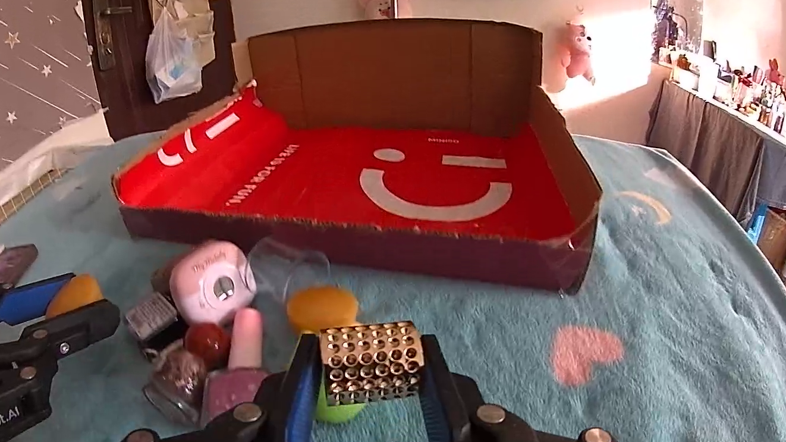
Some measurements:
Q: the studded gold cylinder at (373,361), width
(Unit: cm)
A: 3.0 centimetres
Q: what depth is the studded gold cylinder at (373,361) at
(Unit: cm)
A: 10.6 centimetres
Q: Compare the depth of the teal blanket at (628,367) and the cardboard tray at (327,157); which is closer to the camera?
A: the teal blanket
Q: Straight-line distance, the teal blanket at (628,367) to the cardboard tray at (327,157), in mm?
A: 328 millimetres
